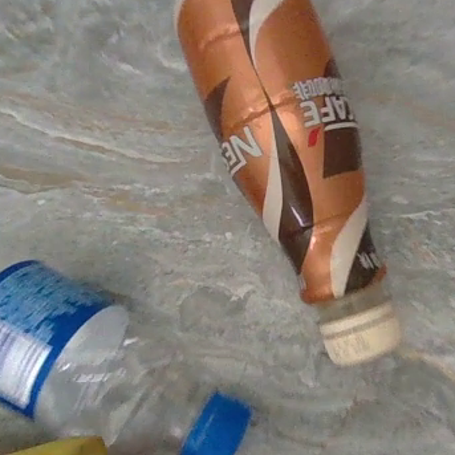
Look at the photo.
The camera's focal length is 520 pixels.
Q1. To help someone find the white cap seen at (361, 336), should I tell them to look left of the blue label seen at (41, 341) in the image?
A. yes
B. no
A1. B

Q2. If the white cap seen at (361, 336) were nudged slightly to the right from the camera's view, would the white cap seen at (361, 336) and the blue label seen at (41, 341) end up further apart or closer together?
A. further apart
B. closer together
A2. A

